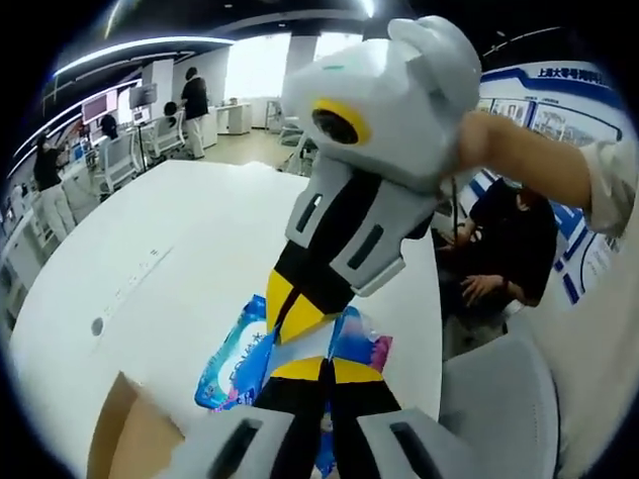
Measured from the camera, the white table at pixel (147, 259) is 0.348 meters away.
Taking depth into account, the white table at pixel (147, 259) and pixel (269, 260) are 0.283 meters apart.
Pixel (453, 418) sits 0.188 meters from the camera.
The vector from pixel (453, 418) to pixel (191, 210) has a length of 0.716 meters.
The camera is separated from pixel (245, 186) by 0.611 meters.
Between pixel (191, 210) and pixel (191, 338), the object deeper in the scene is pixel (191, 210).
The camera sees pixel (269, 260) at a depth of 0.393 meters.
